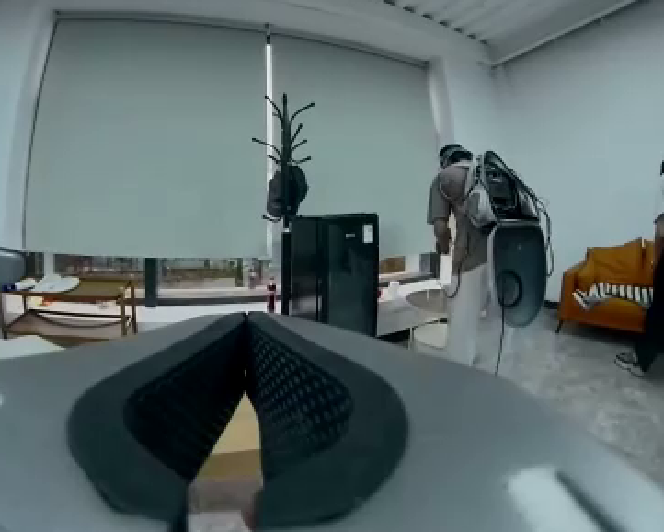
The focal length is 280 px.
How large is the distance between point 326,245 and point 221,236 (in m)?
0.73

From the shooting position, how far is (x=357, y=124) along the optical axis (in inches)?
80.35

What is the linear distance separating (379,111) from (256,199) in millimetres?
1308

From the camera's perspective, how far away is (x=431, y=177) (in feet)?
8.12

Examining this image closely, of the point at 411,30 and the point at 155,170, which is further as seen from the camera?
the point at 411,30

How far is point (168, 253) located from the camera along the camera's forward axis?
156.3 centimetres

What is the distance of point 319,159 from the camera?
1.93 metres

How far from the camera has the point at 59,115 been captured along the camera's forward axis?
1015 mm

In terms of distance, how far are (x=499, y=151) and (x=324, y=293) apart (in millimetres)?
2458

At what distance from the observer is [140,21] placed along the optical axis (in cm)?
109.2

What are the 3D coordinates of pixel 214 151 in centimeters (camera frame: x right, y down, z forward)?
(-74.9, -72.0, 156.7)

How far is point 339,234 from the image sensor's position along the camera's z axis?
4.863 feet

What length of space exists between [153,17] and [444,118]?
2.63 meters

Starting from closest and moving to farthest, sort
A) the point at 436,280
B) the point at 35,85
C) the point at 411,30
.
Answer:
the point at 35,85
the point at 411,30
the point at 436,280

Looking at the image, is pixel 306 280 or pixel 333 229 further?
pixel 306 280

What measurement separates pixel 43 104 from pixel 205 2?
4.511 ft

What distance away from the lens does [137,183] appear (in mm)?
1376

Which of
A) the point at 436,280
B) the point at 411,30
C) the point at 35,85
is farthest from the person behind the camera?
the point at 436,280

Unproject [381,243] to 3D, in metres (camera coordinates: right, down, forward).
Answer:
(0.398, -0.167, 2.302)

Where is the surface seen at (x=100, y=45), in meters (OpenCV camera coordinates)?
(-1.513, -1.411, 1.007)

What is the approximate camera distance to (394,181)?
2.28m

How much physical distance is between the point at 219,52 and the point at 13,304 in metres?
2.21

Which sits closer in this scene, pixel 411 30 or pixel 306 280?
pixel 306 280
